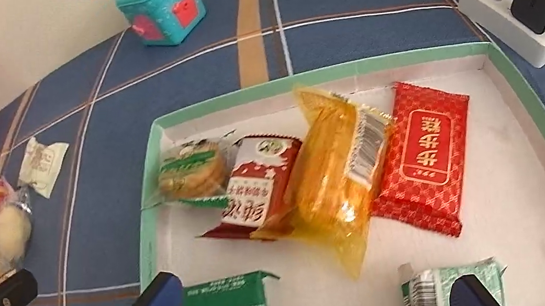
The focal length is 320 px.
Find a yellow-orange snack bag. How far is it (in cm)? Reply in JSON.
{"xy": [335, 179], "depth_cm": 17.0}
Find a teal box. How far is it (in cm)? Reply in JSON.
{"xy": [160, 2], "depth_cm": 28.4}
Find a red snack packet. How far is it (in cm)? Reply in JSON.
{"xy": [425, 156], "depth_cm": 20.4}
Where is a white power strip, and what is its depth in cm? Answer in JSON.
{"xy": [484, 2], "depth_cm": 26.0}
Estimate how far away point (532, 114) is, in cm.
20.3
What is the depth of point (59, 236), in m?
0.239
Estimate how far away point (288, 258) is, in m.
0.200
